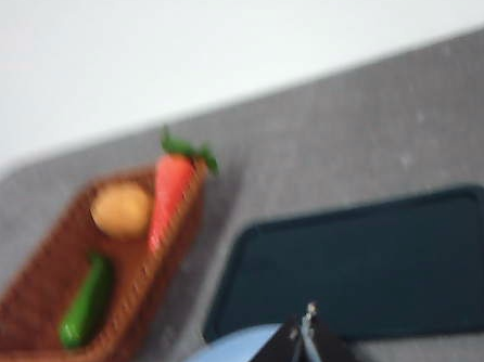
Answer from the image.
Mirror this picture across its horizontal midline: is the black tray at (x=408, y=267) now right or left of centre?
right
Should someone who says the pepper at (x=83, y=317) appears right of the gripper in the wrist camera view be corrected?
yes
